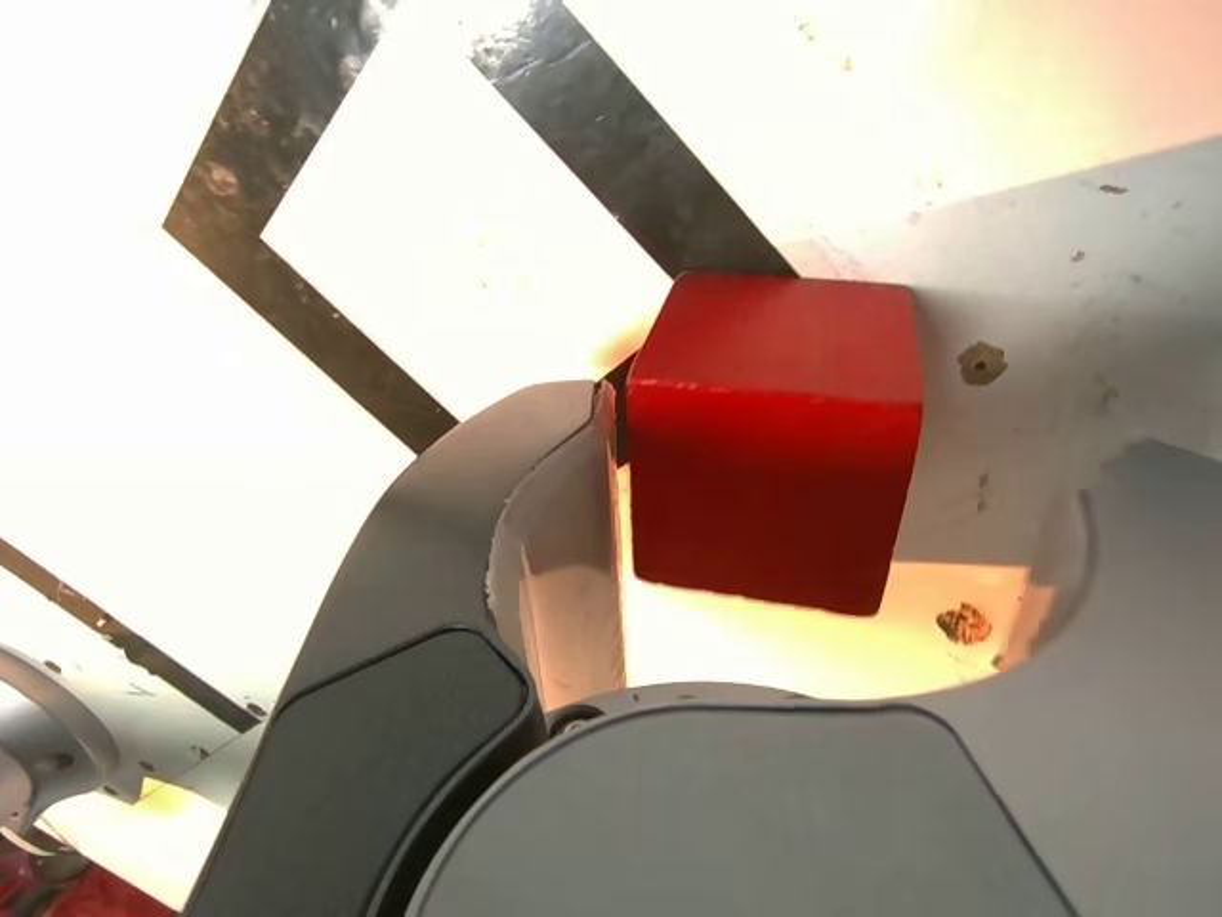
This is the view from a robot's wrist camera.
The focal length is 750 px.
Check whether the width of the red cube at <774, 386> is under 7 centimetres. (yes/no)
Yes.

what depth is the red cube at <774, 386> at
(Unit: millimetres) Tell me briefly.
In camera coordinates, the red cube at <774, 386> has a depth of 98 millimetres.

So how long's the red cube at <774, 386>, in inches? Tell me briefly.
Physically, the red cube at <774, 386> is about 2.1 inches in length.

